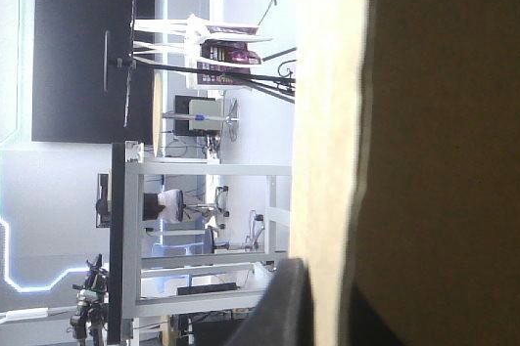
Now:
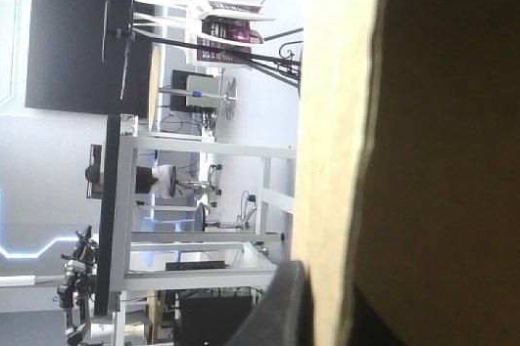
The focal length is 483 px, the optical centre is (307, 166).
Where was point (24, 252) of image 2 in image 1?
[37, 285]
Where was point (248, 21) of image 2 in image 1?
[245, 42]
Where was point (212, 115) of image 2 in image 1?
[216, 138]
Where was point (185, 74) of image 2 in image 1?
[187, 99]
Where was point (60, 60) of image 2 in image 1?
[63, 92]
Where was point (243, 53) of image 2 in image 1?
[242, 74]
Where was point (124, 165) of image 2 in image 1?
[131, 192]
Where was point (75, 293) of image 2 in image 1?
[88, 323]
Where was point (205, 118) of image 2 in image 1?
[209, 141]
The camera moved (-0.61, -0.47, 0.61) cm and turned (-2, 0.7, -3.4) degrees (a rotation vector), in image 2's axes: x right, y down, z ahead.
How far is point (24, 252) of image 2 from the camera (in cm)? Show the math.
Same point in image 1: (37, 285)
Lens distortion: small
Without the rotation = (37, 285) rotated by (2, -0.7, 3.4) degrees = (25, 252)
Parallax in x = 25 − 24 = 1 px, too small to triangulate
Depth ≈ 439.4 cm
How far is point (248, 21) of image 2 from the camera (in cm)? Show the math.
Same point in image 1: (245, 42)
Lens distortion: small
Without the rotation = (245, 42) rotated by (2, -0.7, 3.4) degrees = (246, 20)
Parallax in x = 246 − 248 = -2 px, too small to triangulate
Depth ≈ 282.8 cm
